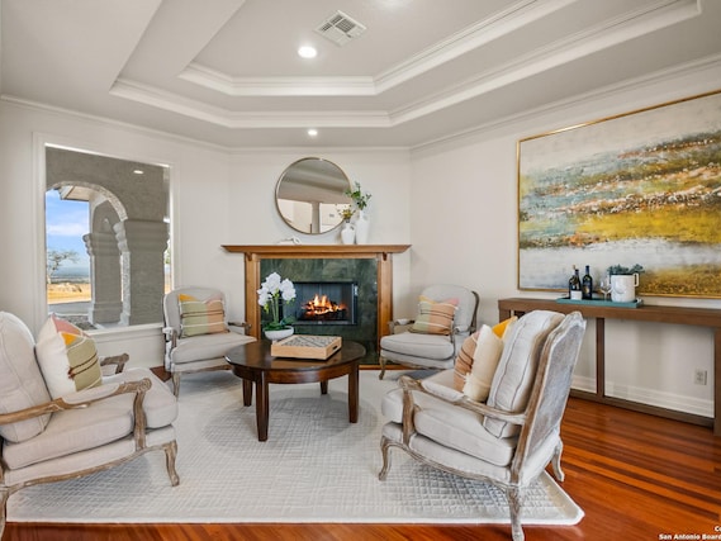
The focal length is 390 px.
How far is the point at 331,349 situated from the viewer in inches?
121

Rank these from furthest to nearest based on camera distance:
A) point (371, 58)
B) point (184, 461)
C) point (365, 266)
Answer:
point (365, 266) → point (371, 58) → point (184, 461)

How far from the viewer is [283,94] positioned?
153 inches

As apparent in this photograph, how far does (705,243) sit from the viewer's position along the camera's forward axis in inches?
120

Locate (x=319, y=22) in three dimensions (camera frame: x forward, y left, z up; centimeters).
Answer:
(298, 31, 189)

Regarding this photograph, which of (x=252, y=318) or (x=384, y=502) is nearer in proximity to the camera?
(x=384, y=502)

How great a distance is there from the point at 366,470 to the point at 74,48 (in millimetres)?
3528

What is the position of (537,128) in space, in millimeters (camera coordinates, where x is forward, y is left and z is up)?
(4018, -1822, 1459)

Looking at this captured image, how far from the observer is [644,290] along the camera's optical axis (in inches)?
131

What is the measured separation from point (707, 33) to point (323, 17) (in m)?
2.70

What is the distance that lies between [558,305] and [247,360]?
2734 millimetres

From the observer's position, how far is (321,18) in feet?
9.63

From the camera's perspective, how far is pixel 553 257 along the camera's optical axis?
3897 mm

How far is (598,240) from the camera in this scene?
3.59 m

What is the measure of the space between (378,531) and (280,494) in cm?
59

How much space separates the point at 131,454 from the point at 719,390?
3.83 m

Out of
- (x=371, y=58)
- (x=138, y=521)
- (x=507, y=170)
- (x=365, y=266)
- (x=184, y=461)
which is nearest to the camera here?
(x=138, y=521)

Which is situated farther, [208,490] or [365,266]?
[365,266]

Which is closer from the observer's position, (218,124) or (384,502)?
(384,502)

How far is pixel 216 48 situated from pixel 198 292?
8.05ft

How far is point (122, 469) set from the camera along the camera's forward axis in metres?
2.38

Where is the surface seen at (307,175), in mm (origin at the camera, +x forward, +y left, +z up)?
(5132, 696, 1244)

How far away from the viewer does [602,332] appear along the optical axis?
138 inches
